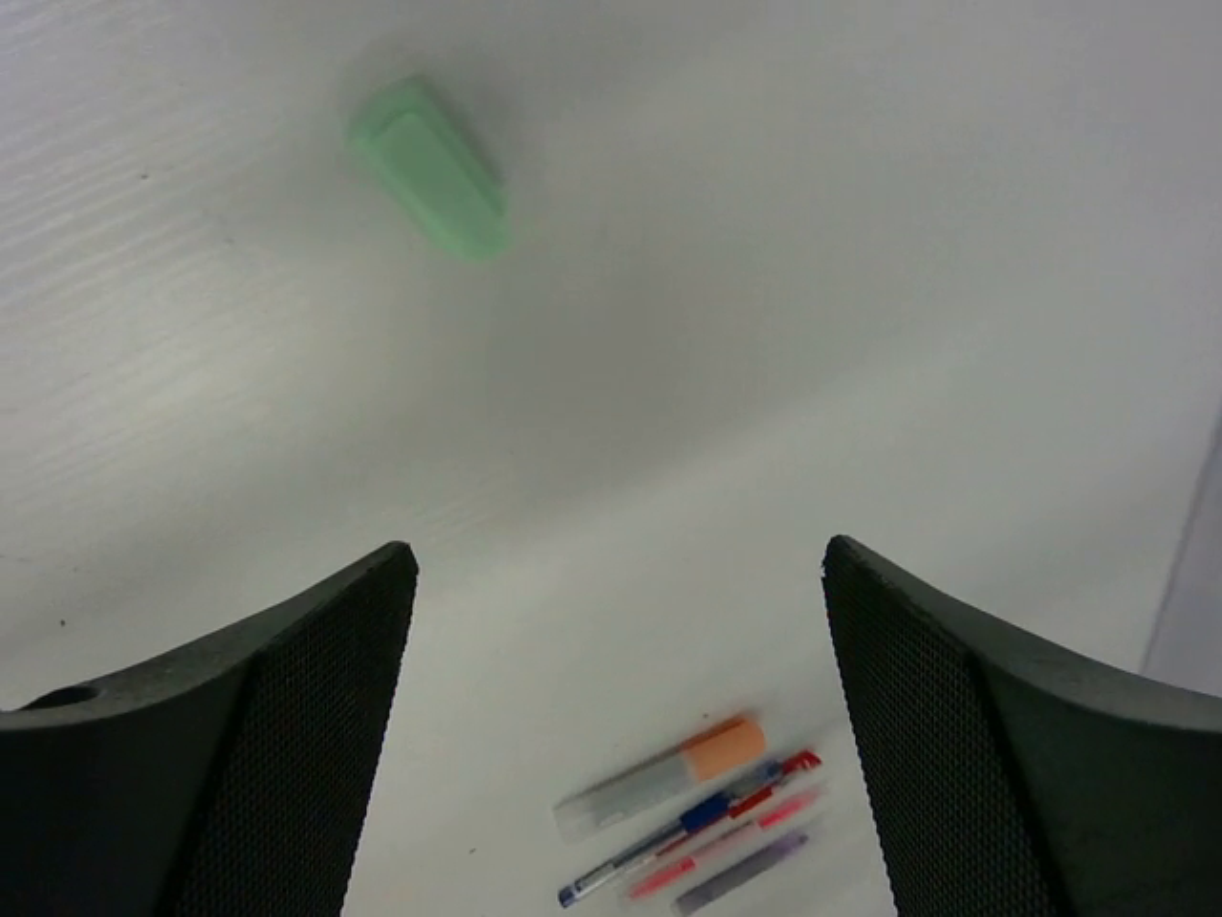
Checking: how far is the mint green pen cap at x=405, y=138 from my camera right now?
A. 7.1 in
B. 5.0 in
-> A.
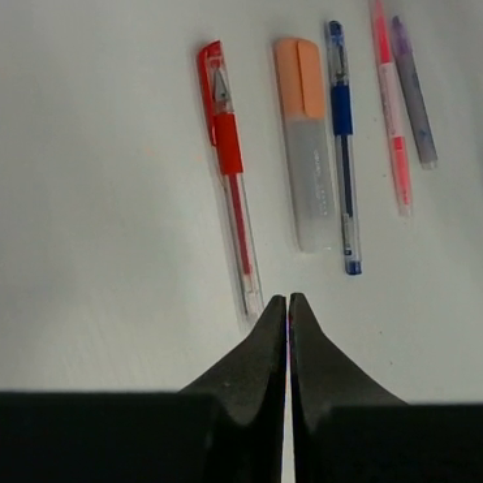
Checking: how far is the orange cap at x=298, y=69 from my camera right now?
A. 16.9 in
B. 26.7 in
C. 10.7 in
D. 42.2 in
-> C.
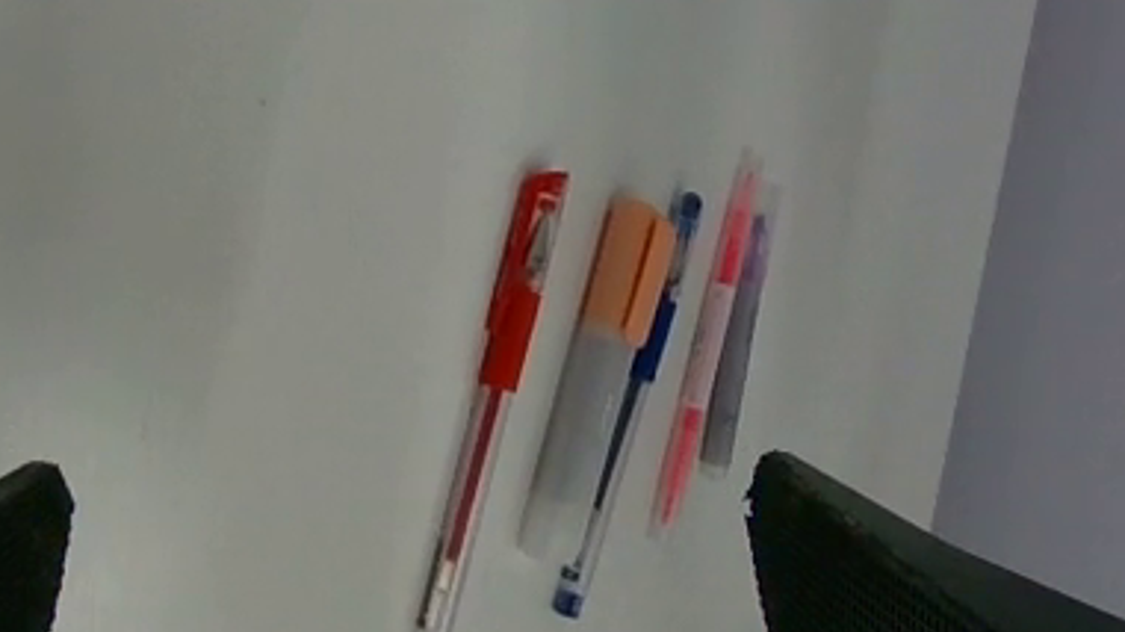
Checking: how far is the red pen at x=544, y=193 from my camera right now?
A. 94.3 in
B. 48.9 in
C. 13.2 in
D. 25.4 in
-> C.
